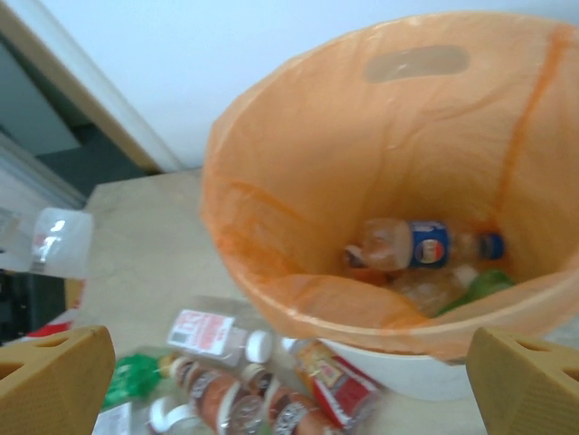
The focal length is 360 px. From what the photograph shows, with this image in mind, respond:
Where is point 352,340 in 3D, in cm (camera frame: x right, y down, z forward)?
(3.1, 6.0, 17.2)

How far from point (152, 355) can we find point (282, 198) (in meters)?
0.37

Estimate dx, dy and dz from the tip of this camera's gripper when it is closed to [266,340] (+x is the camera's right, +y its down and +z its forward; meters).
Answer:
(-0.028, 0.131, 0.378)

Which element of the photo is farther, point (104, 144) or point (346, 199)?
point (104, 144)

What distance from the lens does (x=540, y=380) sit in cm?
6.7

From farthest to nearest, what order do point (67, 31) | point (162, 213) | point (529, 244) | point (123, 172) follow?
1. point (123, 172)
2. point (162, 213)
3. point (67, 31)
4. point (529, 244)

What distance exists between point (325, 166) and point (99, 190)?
723 mm

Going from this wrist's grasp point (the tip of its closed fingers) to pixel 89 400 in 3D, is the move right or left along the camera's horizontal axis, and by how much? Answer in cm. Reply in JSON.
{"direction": "left", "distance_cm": 4.8}

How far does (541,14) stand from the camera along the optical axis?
0.44 meters

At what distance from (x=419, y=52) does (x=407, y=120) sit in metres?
0.07

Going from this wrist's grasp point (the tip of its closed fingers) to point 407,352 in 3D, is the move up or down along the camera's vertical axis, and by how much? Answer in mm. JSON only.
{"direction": "down", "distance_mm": 36}

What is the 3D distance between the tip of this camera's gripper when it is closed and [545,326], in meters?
0.12

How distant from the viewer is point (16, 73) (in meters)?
2.48

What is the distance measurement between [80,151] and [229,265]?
124.77 inches

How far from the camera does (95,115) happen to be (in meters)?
0.74

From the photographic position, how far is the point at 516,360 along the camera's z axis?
0.07m

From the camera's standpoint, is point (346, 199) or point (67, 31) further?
point (67, 31)

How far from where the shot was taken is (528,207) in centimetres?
32.7

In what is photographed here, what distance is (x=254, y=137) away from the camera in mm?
315

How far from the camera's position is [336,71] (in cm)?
32.6

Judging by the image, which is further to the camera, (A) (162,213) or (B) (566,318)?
(A) (162,213)

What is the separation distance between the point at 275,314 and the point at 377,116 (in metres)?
0.25

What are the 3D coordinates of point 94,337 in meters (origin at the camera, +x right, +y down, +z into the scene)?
(-0.047, 0.030, 0.086)

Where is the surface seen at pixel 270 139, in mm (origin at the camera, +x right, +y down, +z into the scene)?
(-15, -71, 331)

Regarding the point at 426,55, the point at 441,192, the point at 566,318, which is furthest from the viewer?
the point at 441,192

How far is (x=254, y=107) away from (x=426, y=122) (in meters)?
0.17

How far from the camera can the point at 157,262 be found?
26.46 inches
